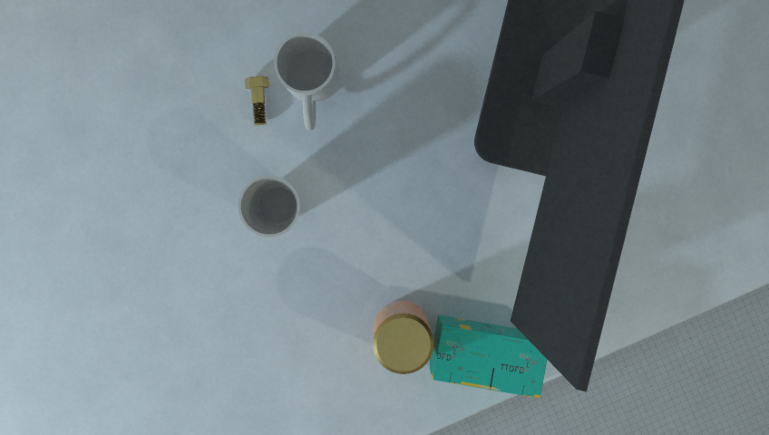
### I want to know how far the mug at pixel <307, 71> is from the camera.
Close to 1077 mm.

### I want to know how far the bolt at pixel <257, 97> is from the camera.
Close to 1062 mm.

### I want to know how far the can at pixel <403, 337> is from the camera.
Close to 969 mm.

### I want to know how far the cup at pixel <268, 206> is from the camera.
Close to 1082 mm.

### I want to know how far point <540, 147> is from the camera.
Close to 1074 mm.

